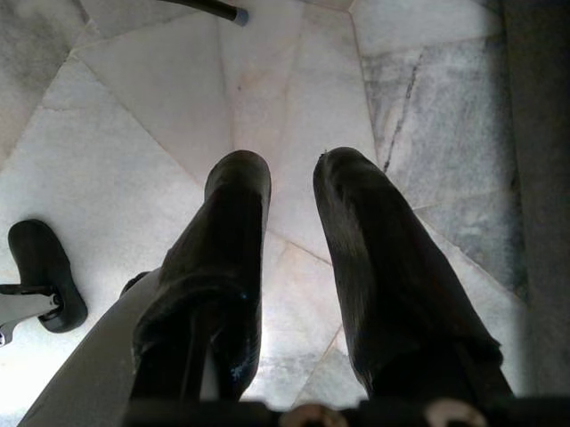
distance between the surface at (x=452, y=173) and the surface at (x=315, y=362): 17.4 inches
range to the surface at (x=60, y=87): 23.1 inches
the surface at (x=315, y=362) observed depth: 25.9 inches
